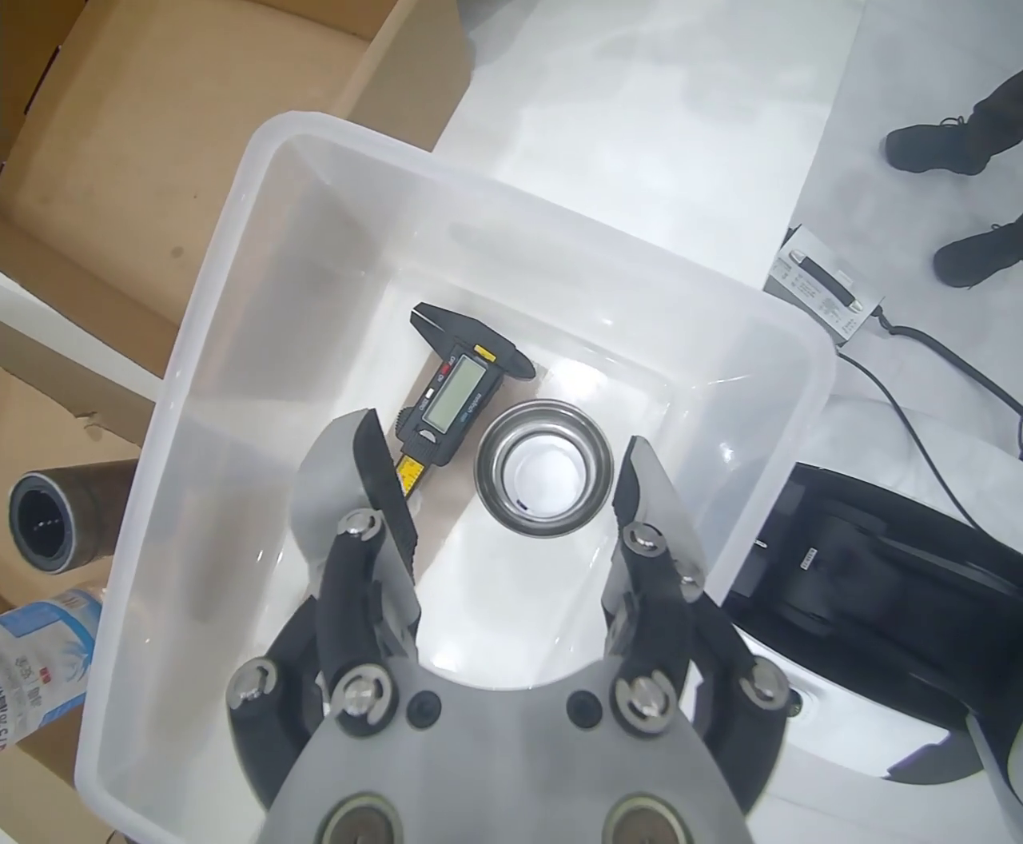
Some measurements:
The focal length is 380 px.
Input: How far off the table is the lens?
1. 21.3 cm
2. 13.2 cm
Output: 1.
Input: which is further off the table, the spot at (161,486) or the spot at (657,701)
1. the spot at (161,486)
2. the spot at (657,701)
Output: 2.
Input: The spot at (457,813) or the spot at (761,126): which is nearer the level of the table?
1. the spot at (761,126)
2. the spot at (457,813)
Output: 1.
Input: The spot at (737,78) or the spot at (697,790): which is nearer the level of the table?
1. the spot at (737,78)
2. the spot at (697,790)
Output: 1.
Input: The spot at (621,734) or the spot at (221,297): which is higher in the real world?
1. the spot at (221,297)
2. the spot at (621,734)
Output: 2.
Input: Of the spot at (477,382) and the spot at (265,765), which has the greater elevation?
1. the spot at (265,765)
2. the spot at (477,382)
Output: 1.
